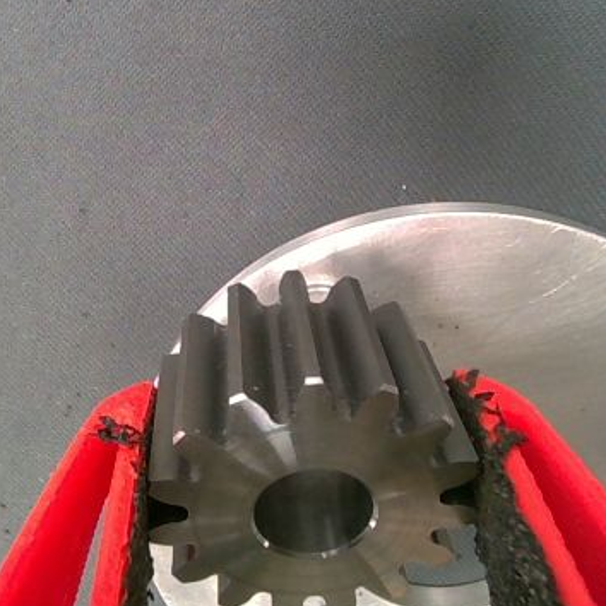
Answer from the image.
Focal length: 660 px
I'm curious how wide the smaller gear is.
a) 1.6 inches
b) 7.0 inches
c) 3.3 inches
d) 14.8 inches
a) 1.6 inches
